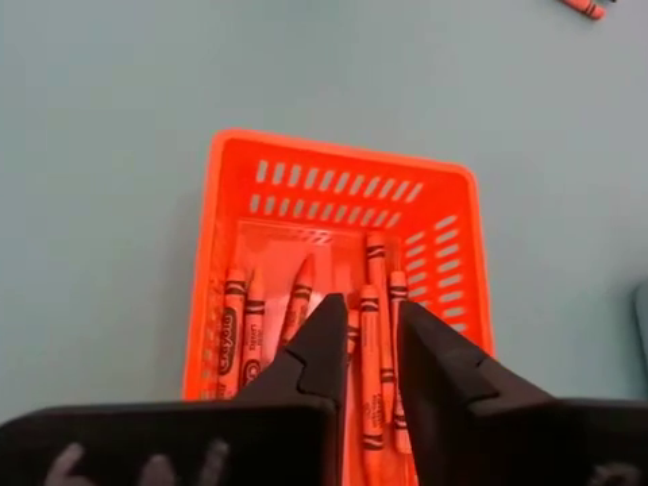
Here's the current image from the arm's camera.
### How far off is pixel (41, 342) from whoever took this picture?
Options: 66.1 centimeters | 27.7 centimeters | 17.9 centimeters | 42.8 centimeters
17.9 centimeters

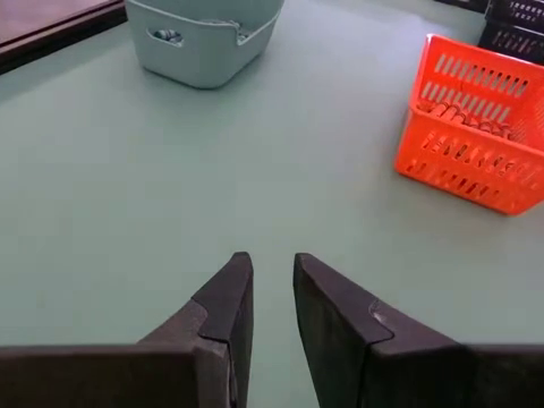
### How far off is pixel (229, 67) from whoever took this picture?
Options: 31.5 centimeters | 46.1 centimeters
31.5 centimeters

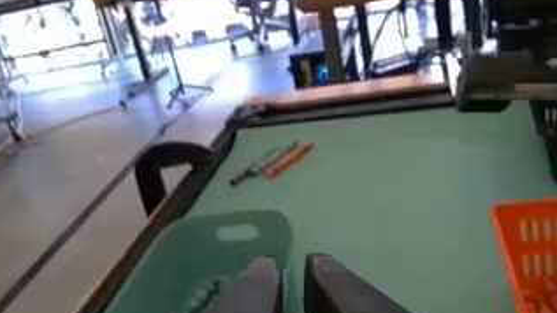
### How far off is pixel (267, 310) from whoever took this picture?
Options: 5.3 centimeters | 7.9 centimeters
7.9 centimeters

